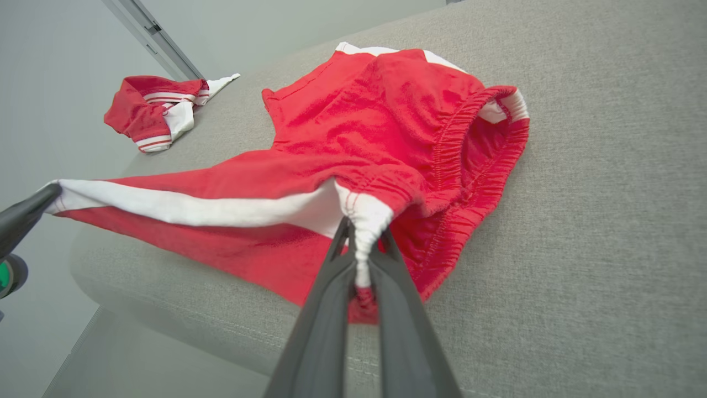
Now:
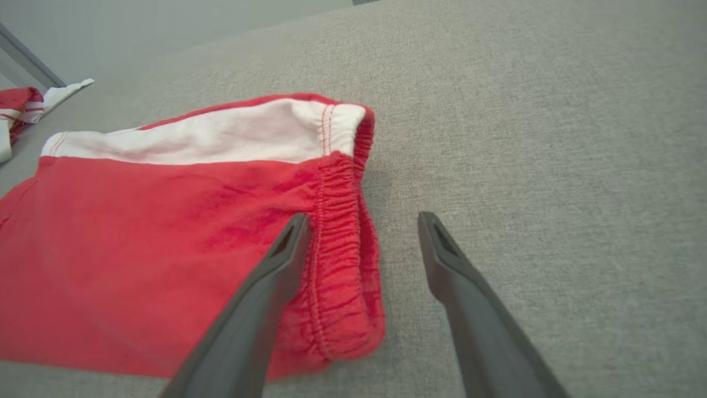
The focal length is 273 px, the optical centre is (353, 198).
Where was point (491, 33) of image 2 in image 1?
[565, 28]
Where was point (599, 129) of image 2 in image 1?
[639, 104]
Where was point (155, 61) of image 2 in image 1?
[285, 59]
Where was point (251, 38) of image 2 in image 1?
[360, 39]
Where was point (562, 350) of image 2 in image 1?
[572, 244]
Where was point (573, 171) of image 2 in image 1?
[608, 134]
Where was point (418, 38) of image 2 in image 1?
[500, 34]
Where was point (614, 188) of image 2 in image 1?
[639, 146]
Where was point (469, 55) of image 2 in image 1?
[542, 47]
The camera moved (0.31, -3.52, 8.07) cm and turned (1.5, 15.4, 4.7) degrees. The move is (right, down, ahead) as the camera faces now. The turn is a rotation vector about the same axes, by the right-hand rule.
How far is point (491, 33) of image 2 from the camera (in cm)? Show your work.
Match in image 1: (565, 28)
Lens distortion: too large to triangulate
Depth by eye ≈ 21.1 cm
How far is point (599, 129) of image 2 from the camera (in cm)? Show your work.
Match in image 1: (639, 104)
Lens distortion: too large to triangulate
Depth by eye ≈ 14.1 cm
